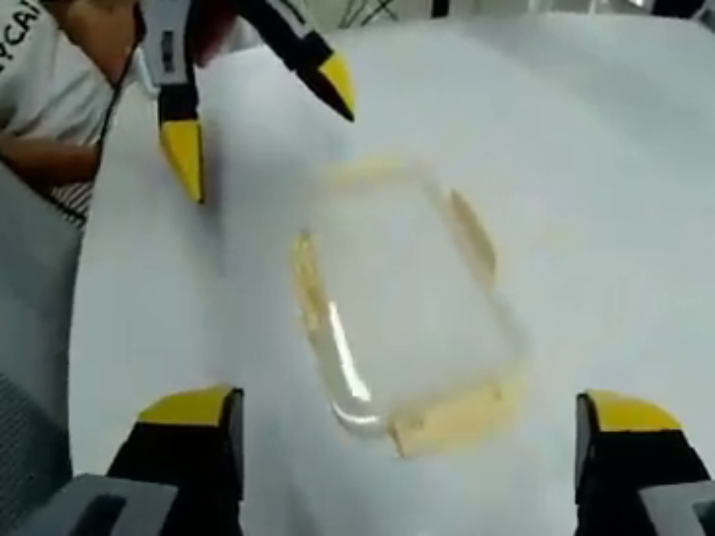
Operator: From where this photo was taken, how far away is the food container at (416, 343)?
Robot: The food container at (416, 343) sits about 21.2 centimeters away.
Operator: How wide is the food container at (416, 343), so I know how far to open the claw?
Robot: About 11.1 centimeters, judging by the image.
